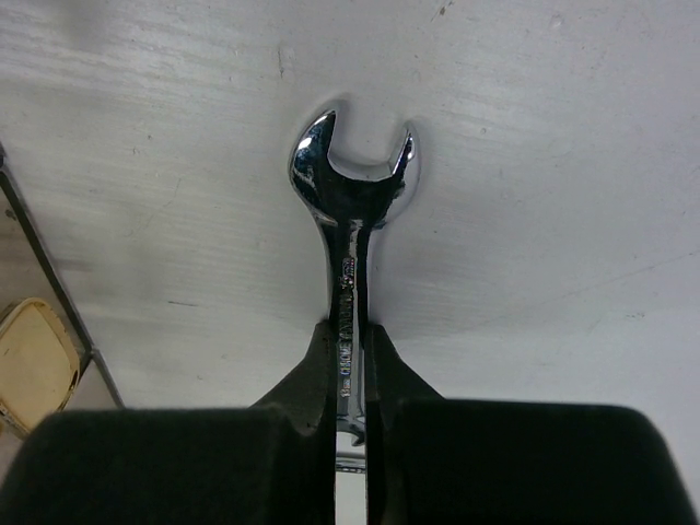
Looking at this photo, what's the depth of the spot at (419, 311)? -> About 13.9 centimeters.
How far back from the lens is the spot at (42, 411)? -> About 11.2 centimeters.
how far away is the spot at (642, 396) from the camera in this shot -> About 17.1 centimeters.
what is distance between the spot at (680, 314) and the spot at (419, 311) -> About 8.5 centimeters.
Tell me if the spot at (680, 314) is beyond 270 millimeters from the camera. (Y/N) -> N.
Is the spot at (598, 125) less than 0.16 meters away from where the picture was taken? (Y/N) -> Y.
